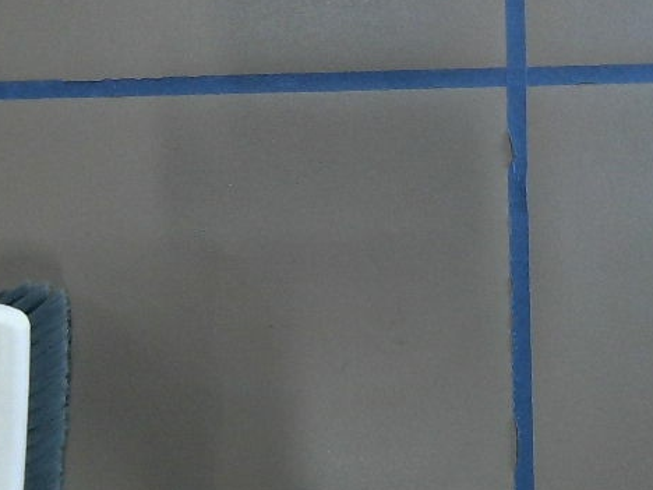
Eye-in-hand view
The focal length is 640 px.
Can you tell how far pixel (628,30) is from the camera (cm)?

34.2 centimetres.

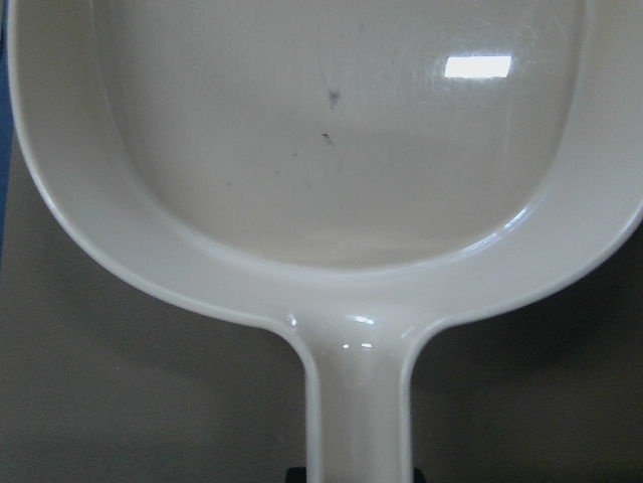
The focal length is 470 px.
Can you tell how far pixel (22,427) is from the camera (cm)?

20.1 centimetres.

